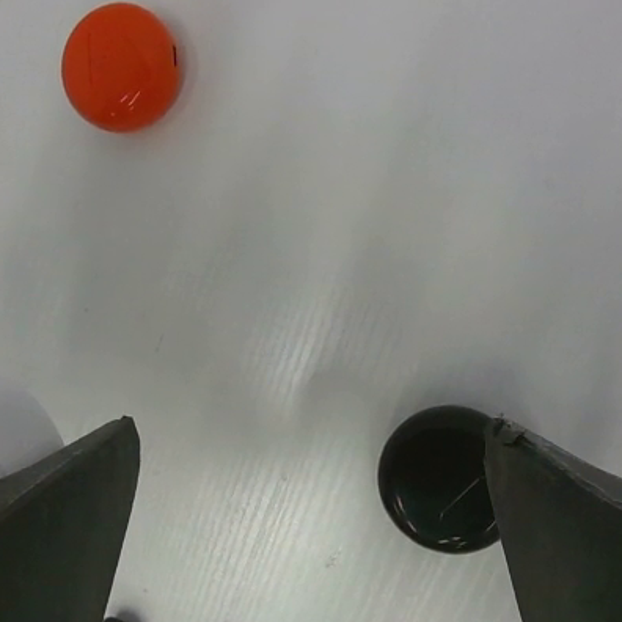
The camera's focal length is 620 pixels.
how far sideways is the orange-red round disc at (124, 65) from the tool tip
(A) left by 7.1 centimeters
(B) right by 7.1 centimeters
A
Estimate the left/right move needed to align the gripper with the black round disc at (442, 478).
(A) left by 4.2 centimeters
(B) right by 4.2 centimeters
B
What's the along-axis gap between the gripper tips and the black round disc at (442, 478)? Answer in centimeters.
1.4 centimeters
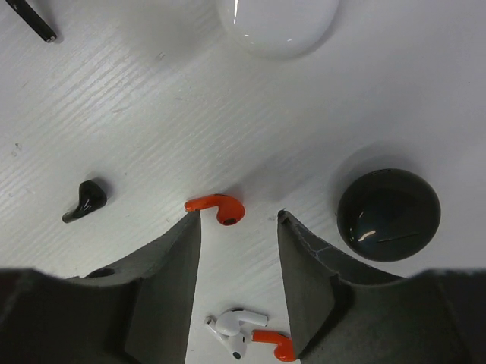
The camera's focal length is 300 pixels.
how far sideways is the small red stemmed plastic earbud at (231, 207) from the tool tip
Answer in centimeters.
Left by 0.4 centimeters
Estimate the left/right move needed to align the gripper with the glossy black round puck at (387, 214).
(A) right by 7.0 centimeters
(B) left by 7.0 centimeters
A
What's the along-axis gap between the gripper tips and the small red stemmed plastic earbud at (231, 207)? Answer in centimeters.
0.8 centimeters
